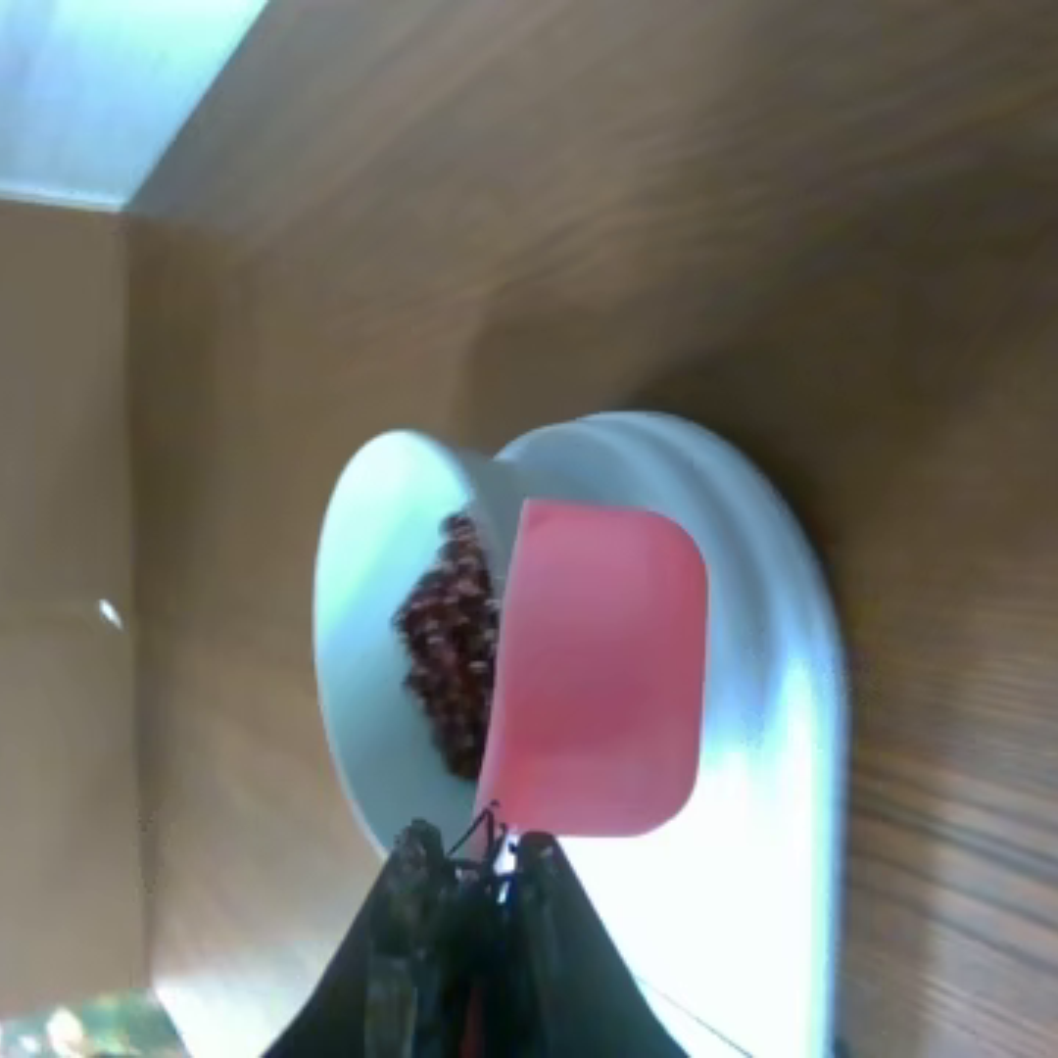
Set the gripper width for the pink scoop: how wide is it? A rough figure will do. Tell me briefly.
Answer: The real-world width of the pink scoop is close to 25 mm.
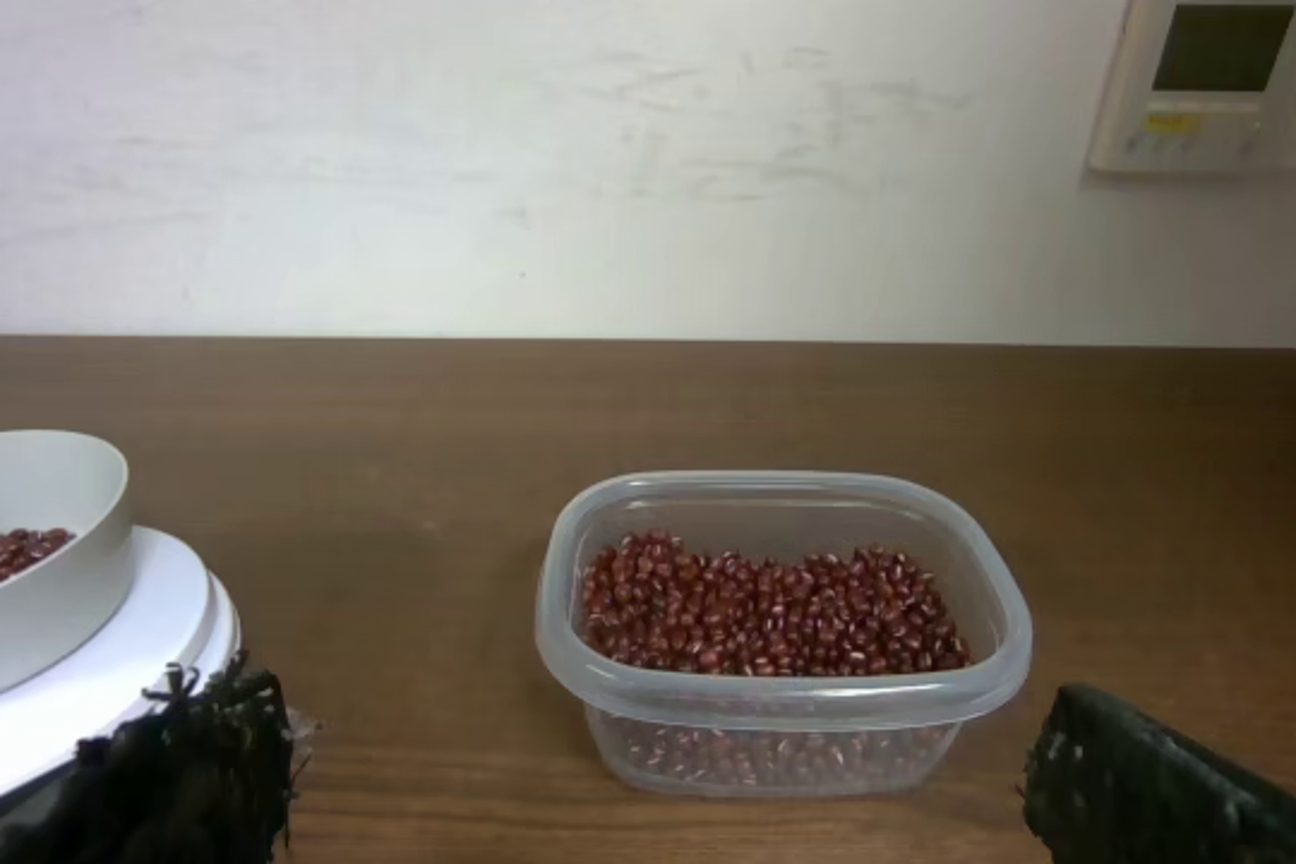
Set the gripper width for the bowl at pixel (718, 735): how wide is it? A rough figure will do. Tell me briefly.
Answer: The real-world width of the bowl at pixel (718, 735) is close to 156 mm.
